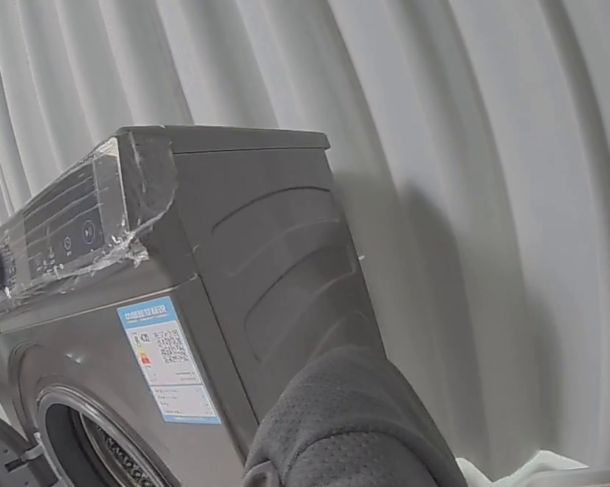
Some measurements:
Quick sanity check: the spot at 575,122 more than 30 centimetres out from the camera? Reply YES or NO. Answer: YES
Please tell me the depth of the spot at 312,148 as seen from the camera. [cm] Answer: The spot at 312,148 has a depth from the camera of 56 centimetres.
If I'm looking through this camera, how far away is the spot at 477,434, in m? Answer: The spot at 477,434 sits 0.76 metres from the camera.
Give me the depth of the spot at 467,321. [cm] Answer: From the lens, the spot at 467,321 is about 71 centimetres away.
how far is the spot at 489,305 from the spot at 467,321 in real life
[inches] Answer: The actual distance between the spot at 467,321 and the spot at 489,305 is close to 2 inches.
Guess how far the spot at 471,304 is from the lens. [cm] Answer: The camera is separated from the spot at 471,304 by 69 centimetres.
